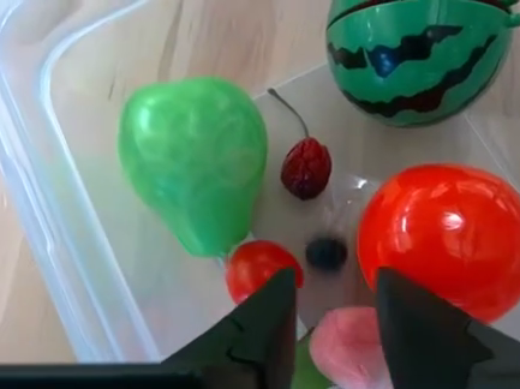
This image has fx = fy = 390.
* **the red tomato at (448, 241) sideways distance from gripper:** 1.1 in right
